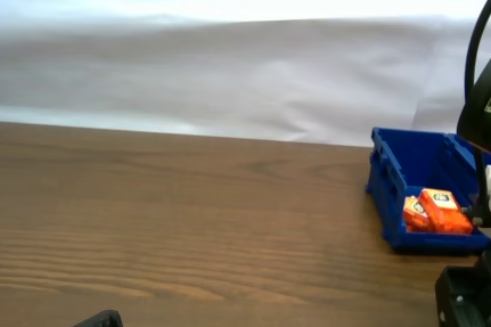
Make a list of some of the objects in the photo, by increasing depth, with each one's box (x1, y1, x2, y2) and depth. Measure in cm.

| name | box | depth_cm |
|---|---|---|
| orange snack packet | [403, 196, 432, 231] | 38.8 |
| blue plastic crate | [367, 128, 491, 253] | 48.8 |

